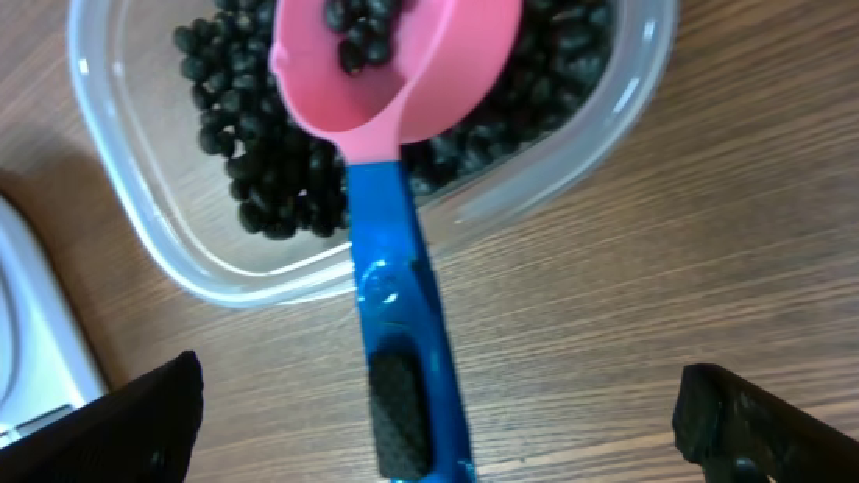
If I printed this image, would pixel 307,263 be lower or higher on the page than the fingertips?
In the image, pixel 307,263 appears higher than the fingertips.
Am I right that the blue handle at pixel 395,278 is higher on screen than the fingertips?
Yes.
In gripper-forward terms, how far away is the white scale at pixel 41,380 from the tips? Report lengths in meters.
About 0.138 m, forward only.
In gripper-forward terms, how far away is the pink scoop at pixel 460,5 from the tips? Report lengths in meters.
About 0.047 m, forward only.
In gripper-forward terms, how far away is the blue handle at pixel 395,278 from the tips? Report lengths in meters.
About 0.019 m, forward only.
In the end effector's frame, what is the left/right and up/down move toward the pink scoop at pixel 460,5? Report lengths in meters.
The in-plane displacement from the gripper axis to the pink scoop at pixel 460,5 amounts to 0.003 m to the right and 0.064 m up.
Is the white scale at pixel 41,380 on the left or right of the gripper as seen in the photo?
The white scale at pixel 41,380? left.
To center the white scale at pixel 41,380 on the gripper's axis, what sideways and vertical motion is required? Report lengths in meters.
It's 0.226 m to the left and 0.135 m down in the gripper's frame.
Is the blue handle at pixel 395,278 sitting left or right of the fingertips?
It's left for the blue handle at pixel 395,278.
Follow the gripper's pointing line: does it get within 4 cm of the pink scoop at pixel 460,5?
No
